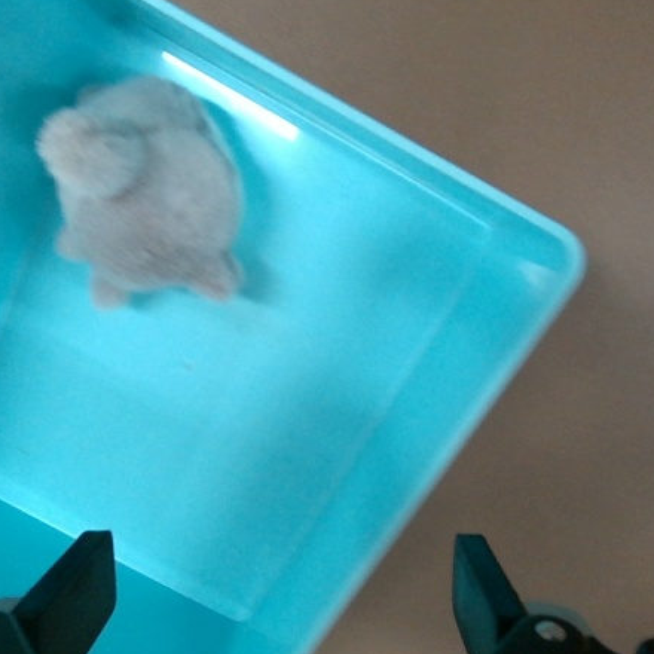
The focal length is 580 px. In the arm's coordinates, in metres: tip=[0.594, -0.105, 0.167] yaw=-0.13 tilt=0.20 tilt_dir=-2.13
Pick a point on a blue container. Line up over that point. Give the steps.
Blue container: pixel (257, 439)
Spot straight below the gripper: (327, 376)
Gap right in the picture ≈ -0.042 m
Gap up in the picture ≈ -0.040 m
Picture right, in the arm's axes = (cos(yaw), sin(yaw)) = (cos(-0.13), sin(-0.13)) = (0.992, -0.130)
Picture up, in the arm's axes = (-sin(yaw), cos(yaw)) = (0.130, 0.992)
Move = gap right * picture right + gap up * picture up = -0.042 * (0.992, -0.130) + (-0.040) * (0.130, 0.992) = (-0.047, -0.034) m
Goal = tip + move = (0.594, -0.105) + (-0.047, -0.034) = (0.547, -0.139) m
Distance to move = sqrt((-0.047)^2 + (-0.034)^2) = 0.058 m
Lined up already (within 0.02 m)? 0.058 >= 0.02, so no
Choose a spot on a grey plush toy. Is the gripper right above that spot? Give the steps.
Grey plush toy: pixel (138, 159)
Spot straight below the gripper: (327, 376)
Gap right in the picture ≈ -0.077 m
Gap up in the picture ≈ 0.117 m
Picture right, in the arm's axes = (cos(yaw), sin(yaw)) = (cos(-0.13), sin(-0.13)) = (0.992, -0.130)
Picture up, in the arm's axes = (-sin(yaw), cos(yaw)) = (0.130, 0.992)
Move = gap right * picture right + gap up * picture up = -0.077 * (0.992, -0.130) + 0.117 * (0.130, 0.992) = (-0.061, 0.126) m
Goal = tip + move = (0.594, -0.105) + (-0.061, 0.126) = (0.533, 0.021) m
Distance to move = sqrt((-0.061)^2 + 0.126^2) = 0.140 m
Lined up (within 0.02 m)? 0.140 >= 0.02, so no
